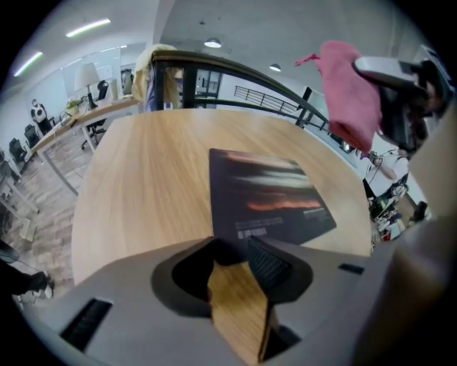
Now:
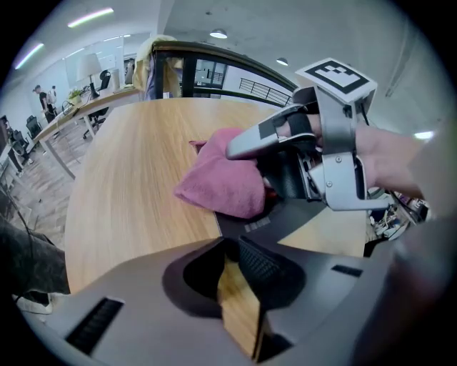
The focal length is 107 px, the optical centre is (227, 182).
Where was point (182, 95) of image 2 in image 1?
[183, 106]
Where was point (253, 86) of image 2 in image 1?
[248, 93]
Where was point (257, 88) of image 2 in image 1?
[252, 95]
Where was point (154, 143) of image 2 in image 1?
[164, 160]
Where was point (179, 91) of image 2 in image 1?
[179, 101]
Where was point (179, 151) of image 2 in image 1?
[193, 169]
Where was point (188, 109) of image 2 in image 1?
[192, 121]
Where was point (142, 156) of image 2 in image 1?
[153, 175]
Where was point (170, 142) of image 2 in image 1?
[181, 159]
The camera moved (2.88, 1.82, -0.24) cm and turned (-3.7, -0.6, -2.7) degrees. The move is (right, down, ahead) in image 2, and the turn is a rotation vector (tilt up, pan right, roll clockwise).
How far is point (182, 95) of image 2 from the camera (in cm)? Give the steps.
Match in image 1: (183, 106)
Lens distortion: too large to triangulate
Depth by eye ≈ 45.3 cm
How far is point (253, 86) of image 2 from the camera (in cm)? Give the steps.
Match in image 1: (248, 93)
Lens distortion: too large to triangulate
Depth by eye ≈ 451.1 cm
